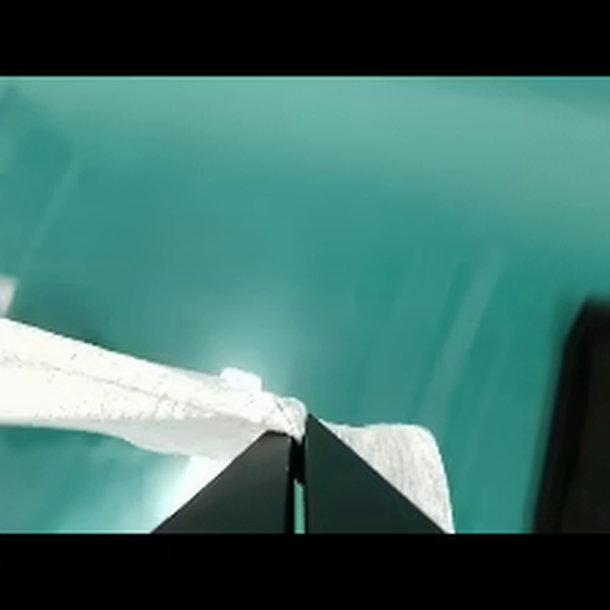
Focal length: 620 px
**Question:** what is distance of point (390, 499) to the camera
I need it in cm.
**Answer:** 11.4 cm.

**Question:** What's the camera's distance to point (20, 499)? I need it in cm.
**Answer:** 54.6 cm.

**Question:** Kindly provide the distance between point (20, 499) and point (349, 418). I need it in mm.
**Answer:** 295 mm.

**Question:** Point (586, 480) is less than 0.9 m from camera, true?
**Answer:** Yes.

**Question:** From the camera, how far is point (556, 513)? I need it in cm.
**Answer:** 47.3 cm.

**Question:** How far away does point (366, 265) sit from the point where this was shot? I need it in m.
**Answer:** 0.561 m.

